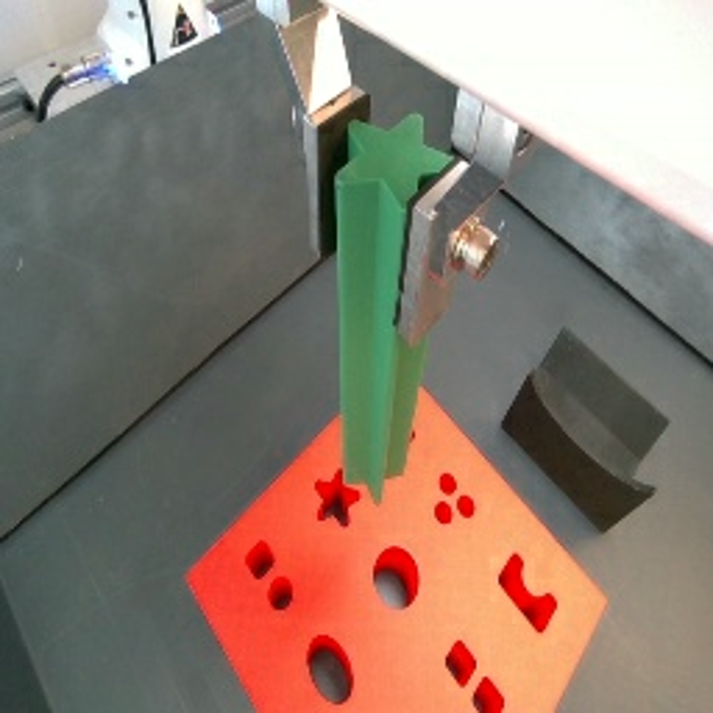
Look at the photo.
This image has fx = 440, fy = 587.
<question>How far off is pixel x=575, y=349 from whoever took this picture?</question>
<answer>Approx. 0.456 m</answer>
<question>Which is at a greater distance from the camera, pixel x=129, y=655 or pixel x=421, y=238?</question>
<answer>Pixel x=129, y=655</answer>
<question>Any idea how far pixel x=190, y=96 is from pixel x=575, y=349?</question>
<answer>Approx. 0.436 m</answer>
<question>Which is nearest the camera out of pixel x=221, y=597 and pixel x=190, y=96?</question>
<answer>Pixel x=221, y=597</answer>
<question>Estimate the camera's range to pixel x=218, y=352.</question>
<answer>Approx. 0.472 m</answer>
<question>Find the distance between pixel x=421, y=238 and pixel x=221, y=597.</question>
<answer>Approx. 0.281 m</answer>
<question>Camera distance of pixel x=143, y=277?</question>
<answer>Approx. 0.420 m</answer>
